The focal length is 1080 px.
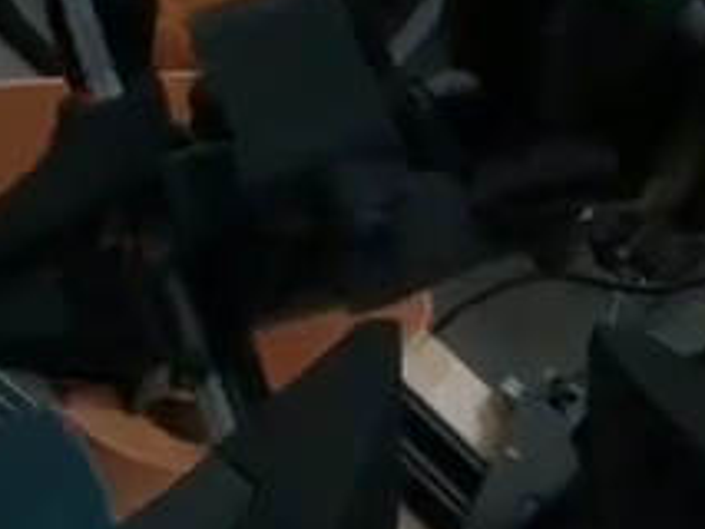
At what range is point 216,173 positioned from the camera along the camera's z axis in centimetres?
24.9

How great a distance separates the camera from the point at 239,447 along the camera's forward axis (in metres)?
0.078

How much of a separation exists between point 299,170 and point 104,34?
8.0cm

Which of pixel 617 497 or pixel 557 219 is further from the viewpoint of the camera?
pixel 557 219

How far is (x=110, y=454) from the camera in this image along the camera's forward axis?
352 millimetres

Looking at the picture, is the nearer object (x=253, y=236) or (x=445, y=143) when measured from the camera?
(x=253, y=236)

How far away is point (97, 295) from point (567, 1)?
128mm

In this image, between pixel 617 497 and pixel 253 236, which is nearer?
pixel 617 497

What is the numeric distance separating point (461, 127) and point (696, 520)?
0.204 metres

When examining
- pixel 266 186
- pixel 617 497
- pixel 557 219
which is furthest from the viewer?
pixel 557 219

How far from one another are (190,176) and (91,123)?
2.9cm

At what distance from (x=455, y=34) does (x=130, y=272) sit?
0.328 feet

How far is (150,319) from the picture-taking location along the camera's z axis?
0.251 m

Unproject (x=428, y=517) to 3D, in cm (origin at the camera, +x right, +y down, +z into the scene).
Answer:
(4.5, 14.6, 63.0)

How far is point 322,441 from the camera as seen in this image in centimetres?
7.8

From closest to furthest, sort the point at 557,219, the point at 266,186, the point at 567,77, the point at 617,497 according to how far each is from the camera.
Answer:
the point at 617,497
the point at 266,186
the point at 567,77
the point at 557,219

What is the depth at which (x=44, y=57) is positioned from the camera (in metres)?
2.429

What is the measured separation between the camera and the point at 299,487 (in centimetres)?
7.1

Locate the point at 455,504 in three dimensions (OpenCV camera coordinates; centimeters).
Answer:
(6.1, 13.9, 63.2)

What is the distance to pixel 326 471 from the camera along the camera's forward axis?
0.074 meters

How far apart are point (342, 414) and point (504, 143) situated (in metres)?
0.200

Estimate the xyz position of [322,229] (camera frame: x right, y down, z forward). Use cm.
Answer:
(-0.6, -0.8, 24.5)

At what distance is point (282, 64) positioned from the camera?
0.233 meters
